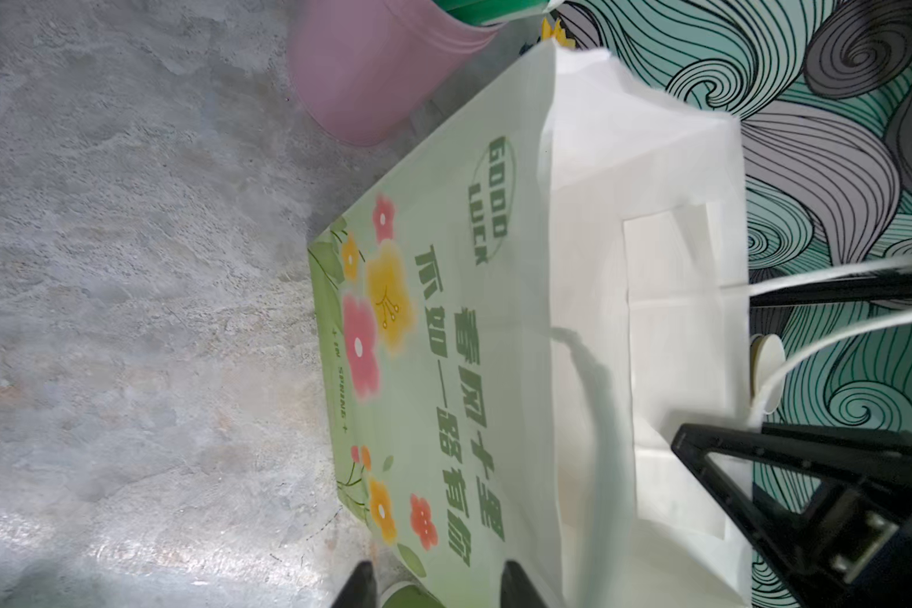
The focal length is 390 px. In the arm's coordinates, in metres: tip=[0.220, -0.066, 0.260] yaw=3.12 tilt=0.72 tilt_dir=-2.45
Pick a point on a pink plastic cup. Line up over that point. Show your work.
Pink plastic cup: at (374, 54)
Going straight down, the gripper lands at: (253, 422)
Gap right in the picture ≈ 0.056 m
Gap up in the picture ≈ 0.226 m
Picture right, in the arm's axes = (cos(yaw), sin(yaw)) = (cos(3.12), sin(3.12)) = (-1.000, 0.022)
Picture up, in the arm's axes = (-sin(yaw), cos(yaw)) = (-0.022, -1.000)
Move = gap right × picture right + gap up × picture up = 0.056 × (-1.000, 0.022) + 0.226 × (-0.022, -1.000) = (-0.061, -0.225) m
Target = tip + move = (0.220, -0.066) + (-0.061, -0.225) = (0.159, -0.291) m
Length of the move = √((-0.061)² + (-0.225)²) = 0.233 m
Lined up before moving (within 0.02 m)? 0.233 ≥ 0.02, so no
